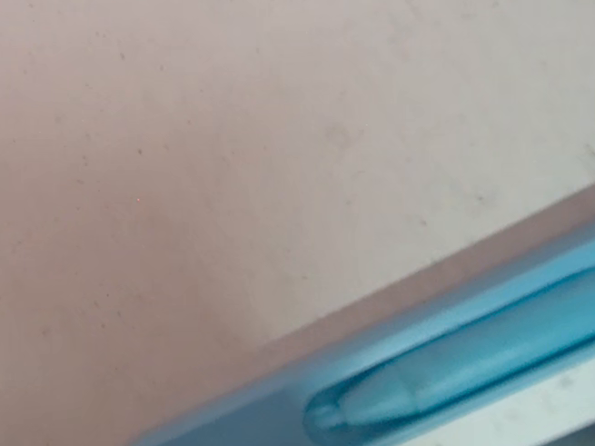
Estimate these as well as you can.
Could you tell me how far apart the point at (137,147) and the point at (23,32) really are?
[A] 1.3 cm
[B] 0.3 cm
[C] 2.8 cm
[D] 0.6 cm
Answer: [C] 2.8 cm
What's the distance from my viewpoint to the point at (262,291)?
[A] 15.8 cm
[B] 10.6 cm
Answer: [B] 10.6 cm
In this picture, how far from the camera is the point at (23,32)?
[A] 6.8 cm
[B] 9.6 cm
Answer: [B] 9.6 cm
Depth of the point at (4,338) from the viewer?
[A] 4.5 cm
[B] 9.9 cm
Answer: [B] 9.9 cm
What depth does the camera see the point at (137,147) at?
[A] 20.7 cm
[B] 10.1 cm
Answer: [B] 10.1 cm
